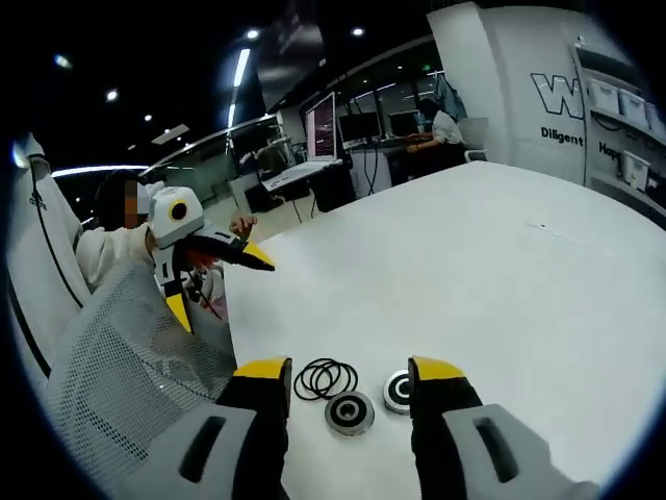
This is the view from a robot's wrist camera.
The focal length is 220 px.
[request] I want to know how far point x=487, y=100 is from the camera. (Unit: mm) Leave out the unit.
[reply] 1533
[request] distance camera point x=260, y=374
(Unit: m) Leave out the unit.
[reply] 0.086
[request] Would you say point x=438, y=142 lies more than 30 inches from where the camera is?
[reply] yes
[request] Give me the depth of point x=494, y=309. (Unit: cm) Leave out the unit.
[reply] 21.7
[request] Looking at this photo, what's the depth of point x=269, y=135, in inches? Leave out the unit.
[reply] 128.9
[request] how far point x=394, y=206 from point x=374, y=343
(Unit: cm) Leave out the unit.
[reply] 40.4
